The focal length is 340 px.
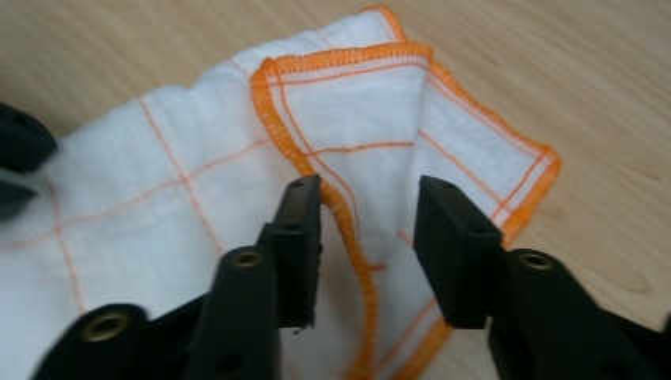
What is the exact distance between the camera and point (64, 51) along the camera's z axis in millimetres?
157

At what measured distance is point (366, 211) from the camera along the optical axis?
11.9cm

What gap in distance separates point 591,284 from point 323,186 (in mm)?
118

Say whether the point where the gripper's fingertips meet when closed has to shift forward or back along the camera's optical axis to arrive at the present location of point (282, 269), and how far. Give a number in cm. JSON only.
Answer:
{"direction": "back", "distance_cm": 3.9}

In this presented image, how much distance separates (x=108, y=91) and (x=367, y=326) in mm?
147

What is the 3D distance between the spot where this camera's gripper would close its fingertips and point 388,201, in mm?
15

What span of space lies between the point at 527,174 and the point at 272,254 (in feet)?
0.454

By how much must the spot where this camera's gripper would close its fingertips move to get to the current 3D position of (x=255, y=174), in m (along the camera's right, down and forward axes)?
(-0.038, -0.014, 0.015)

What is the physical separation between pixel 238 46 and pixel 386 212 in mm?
118

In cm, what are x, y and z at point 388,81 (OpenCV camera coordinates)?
(2.5, -5.0, 15.7)

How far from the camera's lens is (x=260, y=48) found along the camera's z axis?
15.9 centimetres

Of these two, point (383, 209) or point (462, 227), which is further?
point (383, 209)

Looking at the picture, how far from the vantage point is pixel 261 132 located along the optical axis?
14.3 centimetres

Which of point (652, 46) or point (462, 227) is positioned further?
point (652, 46)

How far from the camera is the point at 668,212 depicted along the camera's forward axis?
16.2 centimetres

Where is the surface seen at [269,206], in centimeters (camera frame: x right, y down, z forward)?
(-2.2, 0.5, 11.9)

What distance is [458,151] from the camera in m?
0.160

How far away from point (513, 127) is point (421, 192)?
10.8 cm

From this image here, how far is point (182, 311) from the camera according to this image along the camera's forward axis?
64 millimetres

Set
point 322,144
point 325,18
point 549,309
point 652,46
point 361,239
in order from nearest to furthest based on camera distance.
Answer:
point 549,309 < point 361,239 < point 322,144 < point 325,18 < point 652,46

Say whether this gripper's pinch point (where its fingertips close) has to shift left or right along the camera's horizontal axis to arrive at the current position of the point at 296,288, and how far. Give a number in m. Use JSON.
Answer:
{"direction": "left", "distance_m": 0.017}

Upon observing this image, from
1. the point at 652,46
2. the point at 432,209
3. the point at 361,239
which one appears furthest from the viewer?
the point at 652,46

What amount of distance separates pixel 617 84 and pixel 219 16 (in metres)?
0.233

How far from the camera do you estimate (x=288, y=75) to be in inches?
5.92

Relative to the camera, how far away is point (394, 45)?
0.535 feet

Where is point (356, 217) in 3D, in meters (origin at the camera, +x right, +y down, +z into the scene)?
(0.008, 0.009, 0.117)
